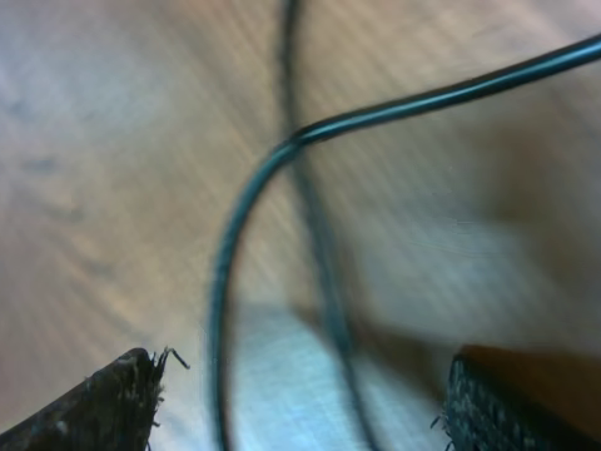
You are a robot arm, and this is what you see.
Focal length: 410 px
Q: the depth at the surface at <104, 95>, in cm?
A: It's 16.3 centimeters away.
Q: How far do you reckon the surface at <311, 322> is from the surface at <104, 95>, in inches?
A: Somewhere around 4.8 inches.
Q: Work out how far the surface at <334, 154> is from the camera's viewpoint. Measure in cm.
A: That's 11.3 centimeters.
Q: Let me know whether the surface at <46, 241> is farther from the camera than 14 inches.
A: No.
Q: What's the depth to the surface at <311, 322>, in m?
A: About 0.118 meters from the camera.
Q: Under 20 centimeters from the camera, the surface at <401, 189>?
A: Yes.
